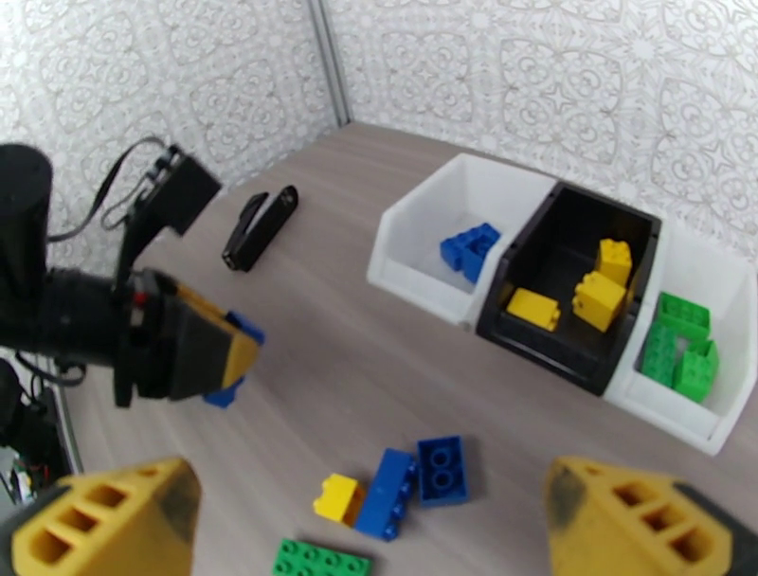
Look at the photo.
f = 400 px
wrist image vertical delta from the gripper's centerline to the blue brick at pixel [390, 491]: 14 centimetres down.
fingertips to the green brick at pixel [298, 559]: 5 centimetres left / 18 centimetres down / 5 centimetres forward.
fingertip distance (the yellow lego at pixel [527, 304]): 26 centimetres.
